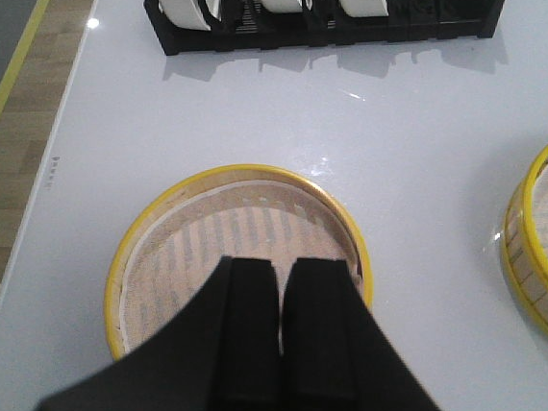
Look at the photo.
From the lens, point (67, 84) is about 608 mm away.
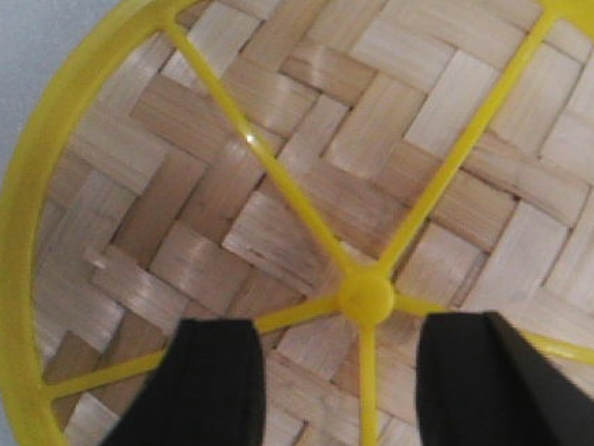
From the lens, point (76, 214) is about 196 mm away.
